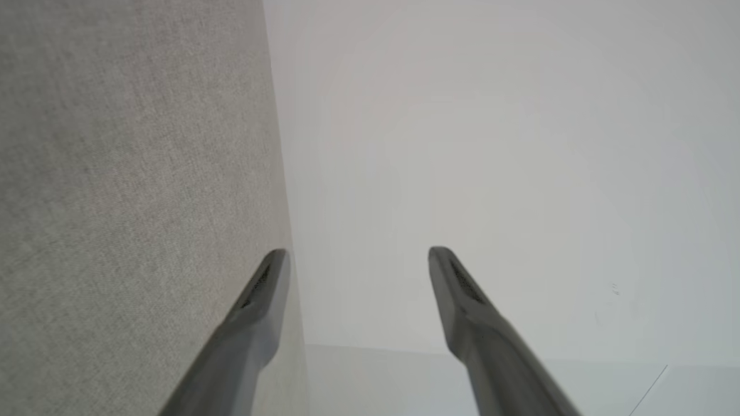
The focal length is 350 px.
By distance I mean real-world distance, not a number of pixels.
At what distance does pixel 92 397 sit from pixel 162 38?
176 mm

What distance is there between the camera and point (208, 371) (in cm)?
6.4

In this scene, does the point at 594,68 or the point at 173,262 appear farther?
the point at 594,68

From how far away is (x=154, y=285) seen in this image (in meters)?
0.180

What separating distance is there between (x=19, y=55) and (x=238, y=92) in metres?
0.165

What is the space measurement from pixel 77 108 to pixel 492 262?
65.2cm

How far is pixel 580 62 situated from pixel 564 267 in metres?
0.352

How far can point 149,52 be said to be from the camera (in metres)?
0.168

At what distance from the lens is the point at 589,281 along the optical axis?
2.145ft

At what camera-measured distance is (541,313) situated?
706 mm

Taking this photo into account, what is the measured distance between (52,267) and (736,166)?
0.767m

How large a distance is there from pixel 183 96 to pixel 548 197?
0.567 meters

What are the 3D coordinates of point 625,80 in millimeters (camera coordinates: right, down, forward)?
(363, -181, 497)

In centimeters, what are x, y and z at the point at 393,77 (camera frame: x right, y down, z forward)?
(3.5, -19.7, 53.0)

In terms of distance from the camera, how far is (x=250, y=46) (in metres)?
0.301

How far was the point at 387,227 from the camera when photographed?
0.674 metres

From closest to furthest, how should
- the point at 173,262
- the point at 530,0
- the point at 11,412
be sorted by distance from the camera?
the point at 11,412, the point at 173,262, the point at 530,0

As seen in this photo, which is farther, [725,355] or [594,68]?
[725,355]

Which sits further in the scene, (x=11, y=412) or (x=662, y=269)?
(x=662, y=269)

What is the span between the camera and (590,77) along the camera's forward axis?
1.660ft

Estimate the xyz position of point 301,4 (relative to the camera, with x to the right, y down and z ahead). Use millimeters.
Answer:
(-96, -285, 484)

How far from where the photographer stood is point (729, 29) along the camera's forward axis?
43.6 cm

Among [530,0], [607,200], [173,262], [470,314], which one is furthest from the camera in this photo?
[607,200]
